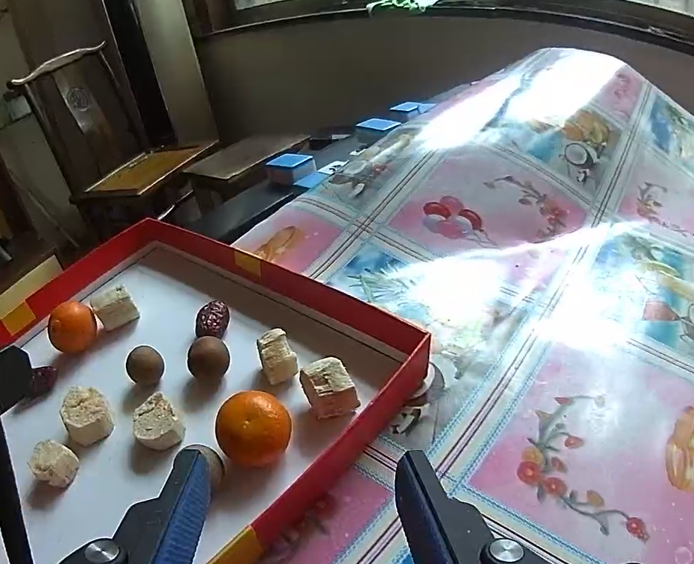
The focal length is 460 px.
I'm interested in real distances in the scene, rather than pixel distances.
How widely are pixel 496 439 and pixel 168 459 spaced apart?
15.8cm

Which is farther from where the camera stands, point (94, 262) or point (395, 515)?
point (94, 262)

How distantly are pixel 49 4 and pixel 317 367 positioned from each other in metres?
1.994

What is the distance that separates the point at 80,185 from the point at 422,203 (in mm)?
1563

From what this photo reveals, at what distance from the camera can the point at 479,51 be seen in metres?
1.216

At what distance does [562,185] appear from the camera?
1.188 ft

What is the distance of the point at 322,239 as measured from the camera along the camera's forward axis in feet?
1.119

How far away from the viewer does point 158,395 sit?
0.209m

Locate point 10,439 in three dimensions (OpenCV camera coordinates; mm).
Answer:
(-202, 89, 210)

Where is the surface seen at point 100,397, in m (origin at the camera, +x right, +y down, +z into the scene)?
(-0.129, 0.058, 0.210)

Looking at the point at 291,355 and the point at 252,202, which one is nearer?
the point at 291,355

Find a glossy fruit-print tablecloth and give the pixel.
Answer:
(628,414)

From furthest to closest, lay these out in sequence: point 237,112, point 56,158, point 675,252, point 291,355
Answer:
point 237,112, point 56,158, point 675,252, point 291,355

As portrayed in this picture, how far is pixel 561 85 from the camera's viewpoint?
1.467 ft

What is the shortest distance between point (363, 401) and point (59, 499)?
0.536 ft

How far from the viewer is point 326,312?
0.871 feet

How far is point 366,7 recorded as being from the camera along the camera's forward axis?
131.6cm

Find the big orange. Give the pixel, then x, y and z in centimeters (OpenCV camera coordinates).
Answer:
(253,427), at (-3.8, 6.0, 18.0)

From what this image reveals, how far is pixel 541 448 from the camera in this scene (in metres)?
0.193
